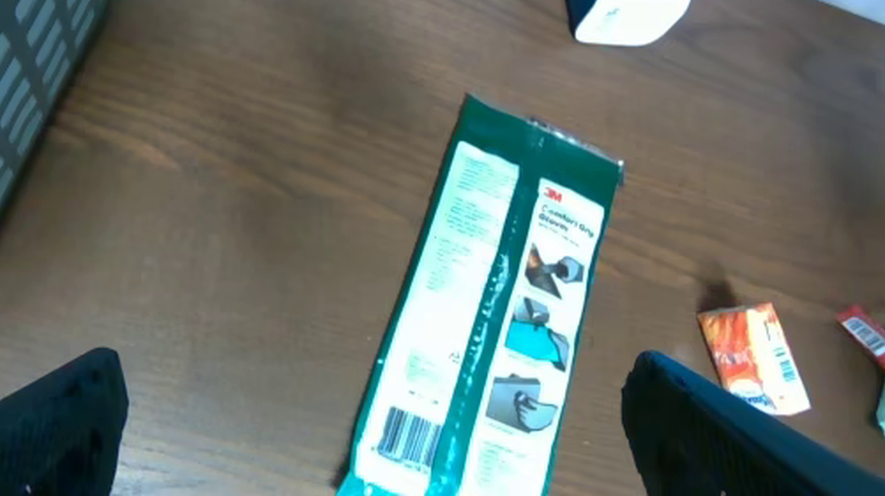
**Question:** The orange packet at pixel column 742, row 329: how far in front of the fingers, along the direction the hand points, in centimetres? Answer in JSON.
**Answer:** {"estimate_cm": 25.4}

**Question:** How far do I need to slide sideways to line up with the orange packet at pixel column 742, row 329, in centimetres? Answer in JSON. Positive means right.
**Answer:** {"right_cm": 27.1}

